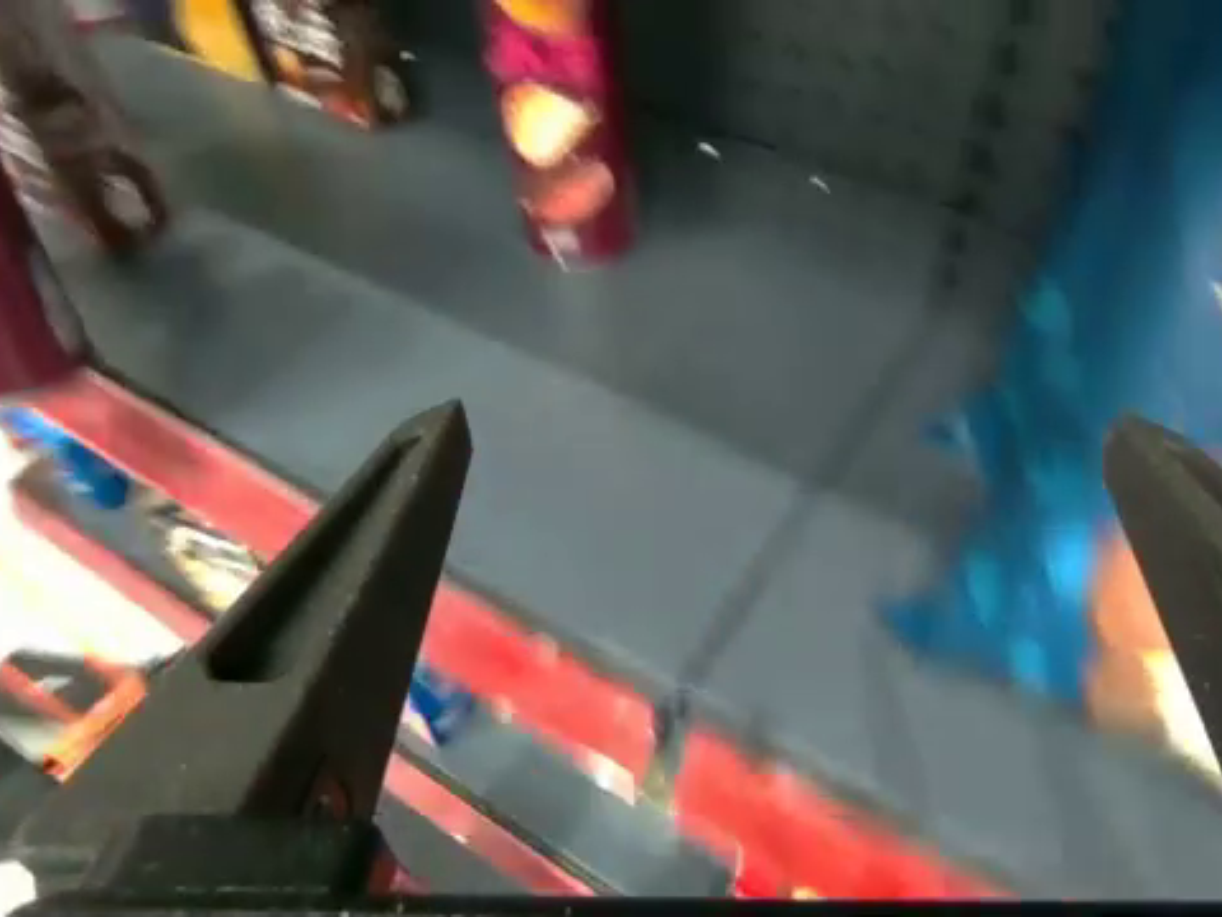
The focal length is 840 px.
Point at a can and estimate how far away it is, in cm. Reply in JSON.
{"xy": [558, 87], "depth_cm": 42.7}
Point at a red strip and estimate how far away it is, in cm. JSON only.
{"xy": [818, 849], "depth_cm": 29.4}
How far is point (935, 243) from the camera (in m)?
0.48
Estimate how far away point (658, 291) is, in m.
0.47
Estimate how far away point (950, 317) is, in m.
0.46
